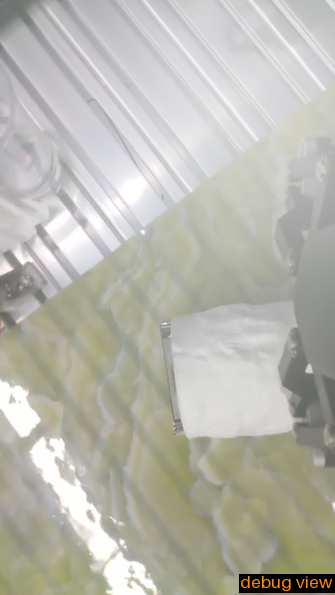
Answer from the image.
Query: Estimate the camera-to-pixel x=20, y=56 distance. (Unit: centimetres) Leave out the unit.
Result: 42.5
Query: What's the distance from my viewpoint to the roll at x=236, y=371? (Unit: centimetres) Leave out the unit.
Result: 28.6
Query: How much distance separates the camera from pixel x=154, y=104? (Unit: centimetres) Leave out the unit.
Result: 41.3
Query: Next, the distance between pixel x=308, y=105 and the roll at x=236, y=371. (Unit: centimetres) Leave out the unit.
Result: 27.4
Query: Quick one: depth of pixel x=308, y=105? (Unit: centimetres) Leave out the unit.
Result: 40.1
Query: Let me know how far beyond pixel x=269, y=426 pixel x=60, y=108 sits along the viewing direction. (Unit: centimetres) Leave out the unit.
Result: 12.1
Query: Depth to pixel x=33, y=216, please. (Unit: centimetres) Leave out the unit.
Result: 41.1
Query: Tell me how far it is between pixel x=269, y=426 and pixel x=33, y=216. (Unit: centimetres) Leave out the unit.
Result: 28.6
